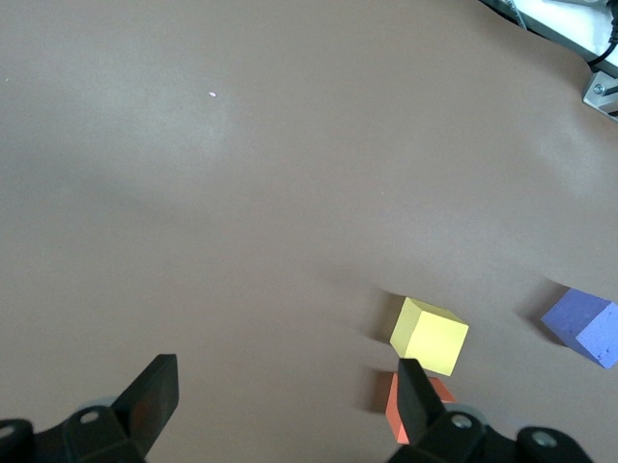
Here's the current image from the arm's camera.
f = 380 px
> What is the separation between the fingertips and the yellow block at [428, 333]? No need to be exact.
It's 30 centimeters.
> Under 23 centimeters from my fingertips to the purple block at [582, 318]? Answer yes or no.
No.
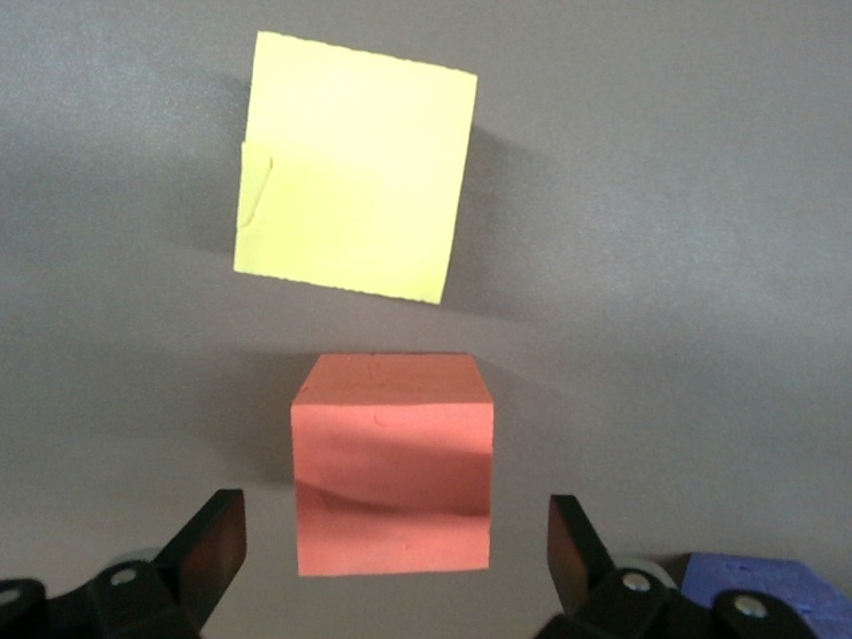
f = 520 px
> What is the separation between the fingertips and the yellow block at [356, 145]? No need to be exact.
It's 11 centimeters.
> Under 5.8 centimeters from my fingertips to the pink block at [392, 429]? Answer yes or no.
Yes.
